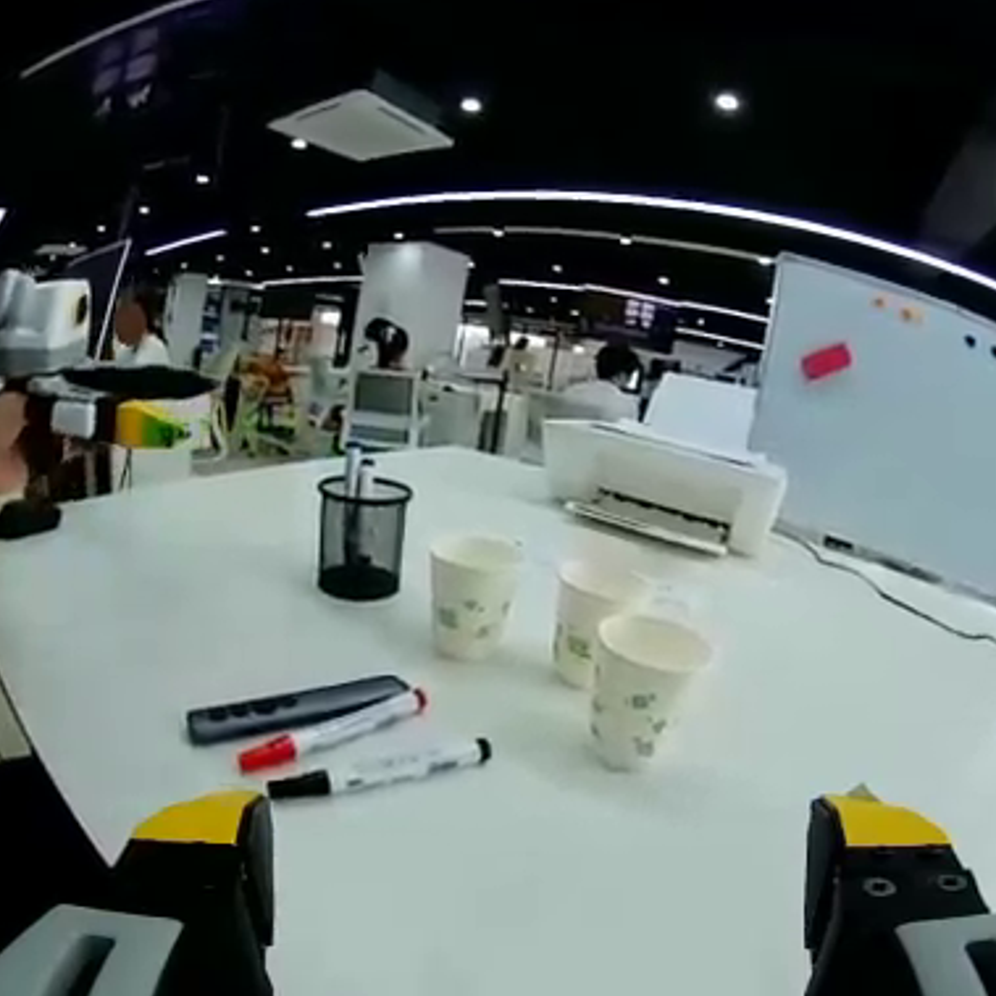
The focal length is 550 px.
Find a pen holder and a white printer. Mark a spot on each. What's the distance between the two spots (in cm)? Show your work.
Pen holder: at (363, 529), depth: about 46.7 cm
White printer: at (626, 476), depth: about 94.4 cm
Offset in the image plane: about 32.6 cm
Depth offset = 94.4 - 46.7 = 47.7 cm
Straight-line distance = sqrt(offset in the image plane^2 + depth offset^2) = sqrt(32.6^2 + 47.7^2) = 57.8 cm
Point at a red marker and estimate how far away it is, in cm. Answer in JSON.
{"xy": [363, 721], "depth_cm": 31.6}
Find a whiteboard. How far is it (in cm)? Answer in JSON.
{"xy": [942, 455], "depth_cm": 96.5}
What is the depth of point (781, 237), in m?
4.08
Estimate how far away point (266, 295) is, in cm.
468.5
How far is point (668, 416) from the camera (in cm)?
114.8
